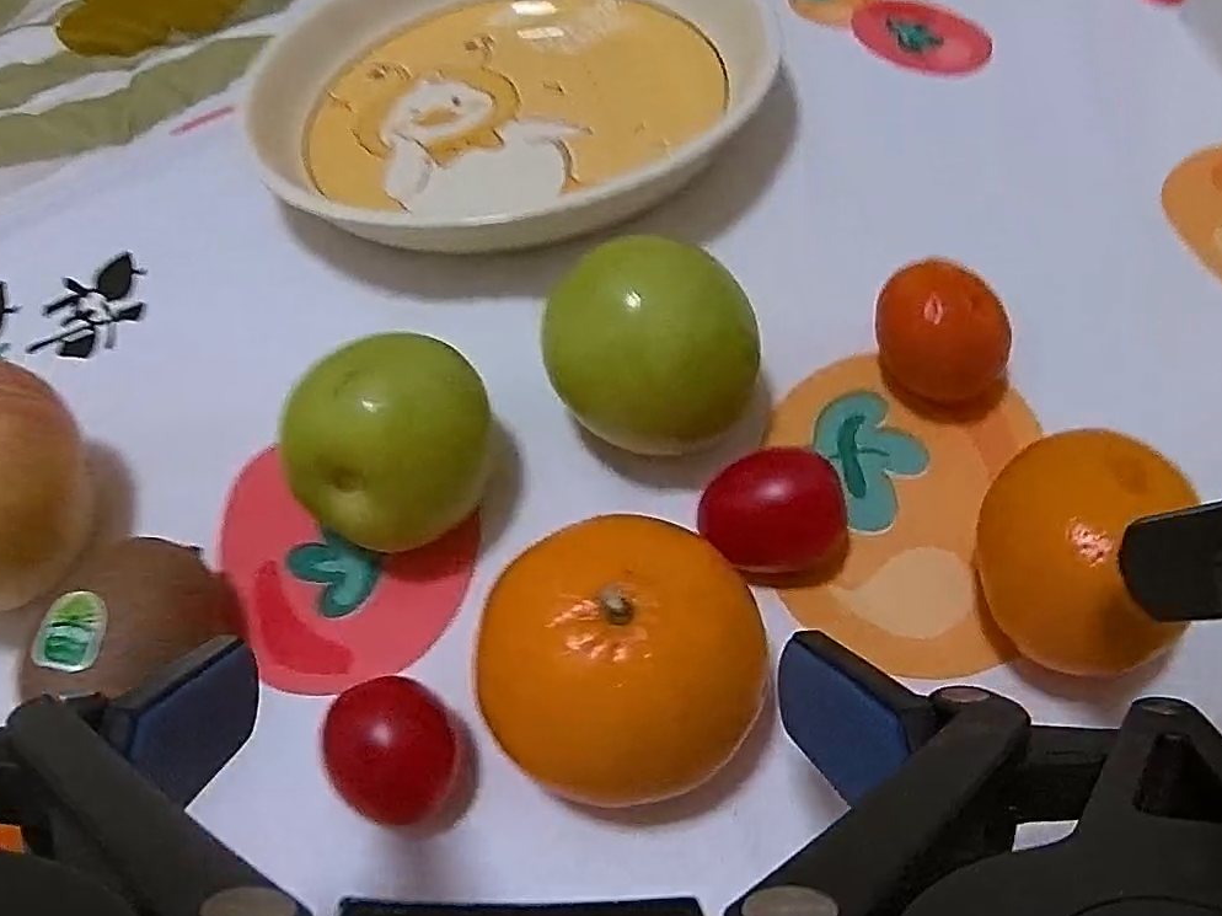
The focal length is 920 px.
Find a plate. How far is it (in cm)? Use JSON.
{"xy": [761, 39], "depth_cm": 28.9}
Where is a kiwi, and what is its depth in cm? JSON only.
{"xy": [139, 619], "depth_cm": 20.2}
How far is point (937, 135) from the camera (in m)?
0.29
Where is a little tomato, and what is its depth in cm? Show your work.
Position in the image: (771, 509)
Opposite edges: (698, 511), (845, 511)
Size in pixels = 845 - 698 = 147 px
Actual size ≈ 3.5 cm
Depth = focal length * actual size / size in pixels = 920 * 3.5 / 147 = 21.9 cm
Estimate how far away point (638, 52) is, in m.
0.34
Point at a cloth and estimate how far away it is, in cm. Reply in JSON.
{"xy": [1084, 103], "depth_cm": 29.4}
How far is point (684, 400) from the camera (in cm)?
21.1
